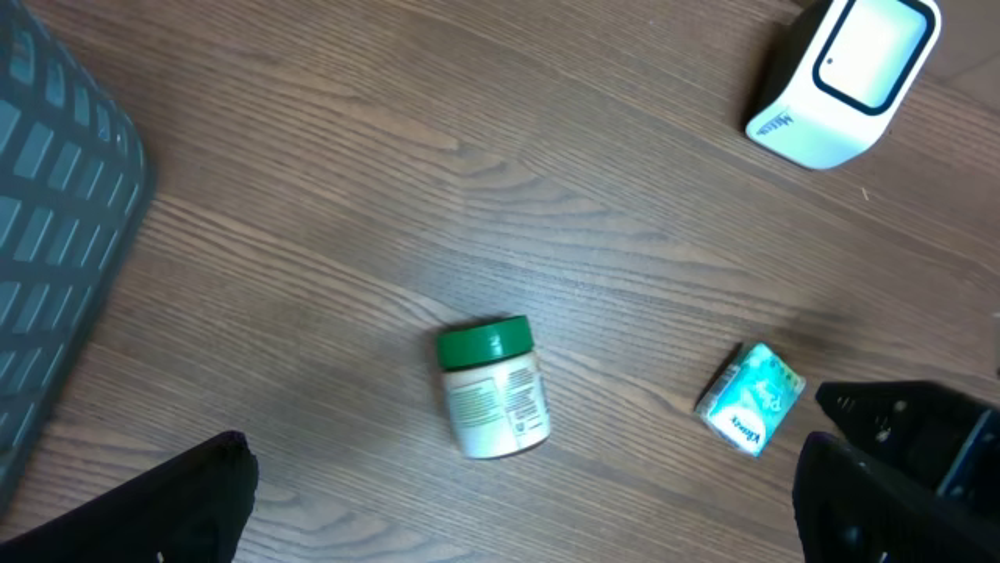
Prompt: Would cropping away the right half of the photo leave the part of the grey basket seen at [74, 166] in it?
Response: yes

Prompt: To push the grey basket seen at [74, 166] out of the shot without it ever being centred, should the camera turn right or left?
Response: right

